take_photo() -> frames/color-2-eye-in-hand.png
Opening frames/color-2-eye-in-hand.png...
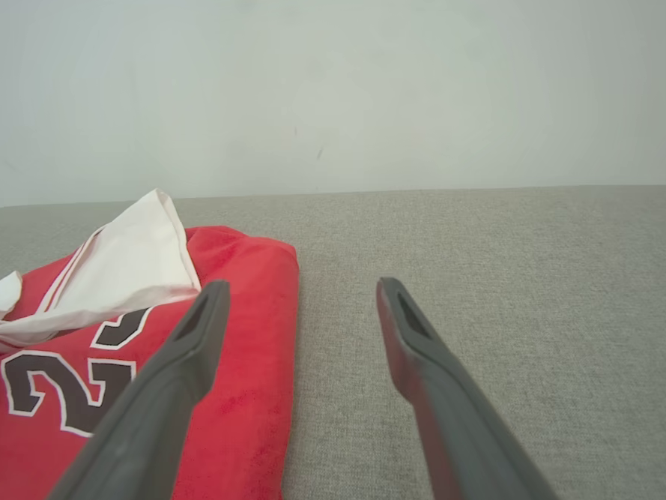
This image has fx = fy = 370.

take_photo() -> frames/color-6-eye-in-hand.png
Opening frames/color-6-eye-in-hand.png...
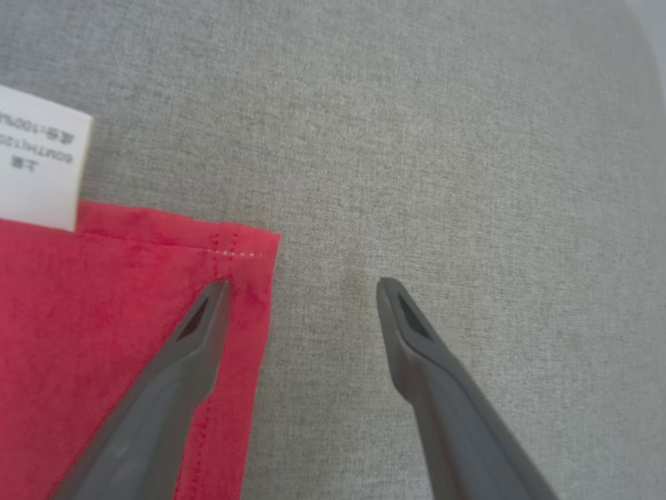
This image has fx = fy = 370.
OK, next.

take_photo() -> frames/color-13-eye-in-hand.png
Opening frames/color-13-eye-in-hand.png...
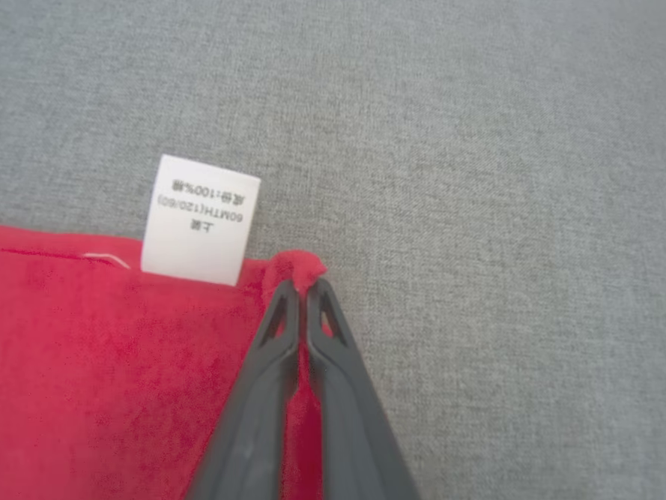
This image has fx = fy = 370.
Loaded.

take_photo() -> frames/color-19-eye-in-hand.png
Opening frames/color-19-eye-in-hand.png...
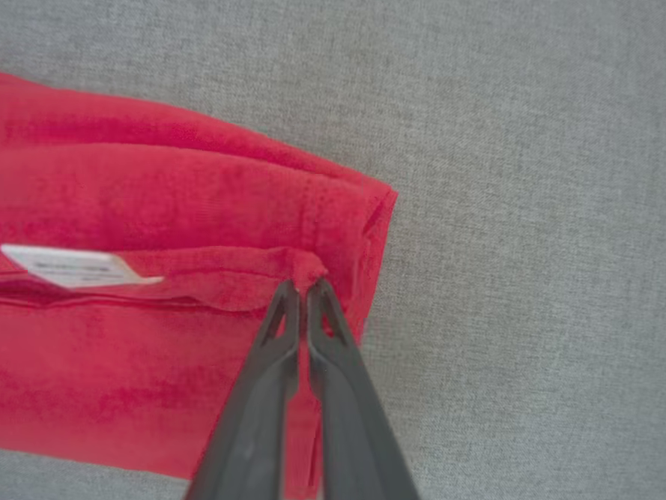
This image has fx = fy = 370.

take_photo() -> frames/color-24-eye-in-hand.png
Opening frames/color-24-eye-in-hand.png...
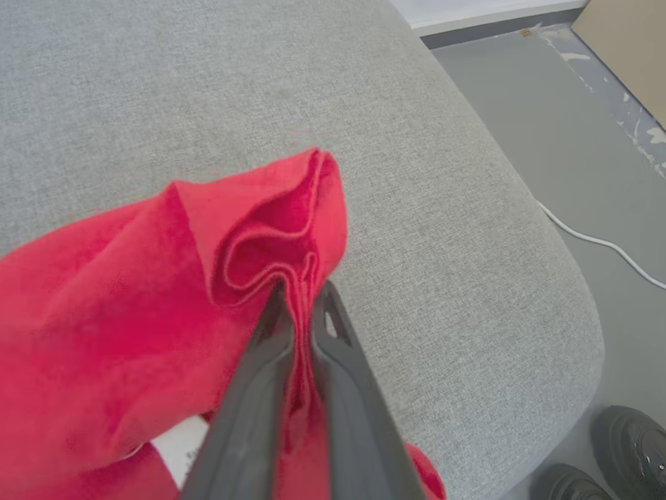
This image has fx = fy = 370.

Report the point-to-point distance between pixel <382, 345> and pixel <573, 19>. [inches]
42.9
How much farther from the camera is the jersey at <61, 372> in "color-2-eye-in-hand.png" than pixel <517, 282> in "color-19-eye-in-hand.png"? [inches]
1.8
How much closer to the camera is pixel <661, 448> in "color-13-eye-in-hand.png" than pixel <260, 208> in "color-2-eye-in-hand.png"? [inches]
11.0
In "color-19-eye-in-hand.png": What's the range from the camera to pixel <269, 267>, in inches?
4.7
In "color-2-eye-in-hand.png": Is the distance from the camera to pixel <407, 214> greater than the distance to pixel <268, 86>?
nope
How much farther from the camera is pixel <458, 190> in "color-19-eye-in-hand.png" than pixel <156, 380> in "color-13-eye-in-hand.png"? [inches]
1.9
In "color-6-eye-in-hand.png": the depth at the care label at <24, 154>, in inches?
3.2
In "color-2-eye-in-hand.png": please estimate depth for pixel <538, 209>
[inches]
13.5
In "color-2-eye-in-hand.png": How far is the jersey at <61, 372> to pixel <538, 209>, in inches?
15.1
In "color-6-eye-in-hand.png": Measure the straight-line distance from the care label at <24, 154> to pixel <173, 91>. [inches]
2.0
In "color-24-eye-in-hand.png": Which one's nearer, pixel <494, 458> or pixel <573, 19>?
pixel <494, 458>
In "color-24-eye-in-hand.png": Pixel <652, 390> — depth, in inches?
22.0
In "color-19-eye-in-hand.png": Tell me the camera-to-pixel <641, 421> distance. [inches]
6.0
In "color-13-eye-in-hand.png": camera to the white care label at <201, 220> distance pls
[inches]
3.7
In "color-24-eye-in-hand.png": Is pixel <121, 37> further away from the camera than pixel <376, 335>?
yep
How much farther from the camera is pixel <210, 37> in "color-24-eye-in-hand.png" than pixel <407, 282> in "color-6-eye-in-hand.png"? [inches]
4.3
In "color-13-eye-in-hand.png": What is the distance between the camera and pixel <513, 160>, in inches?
5.7
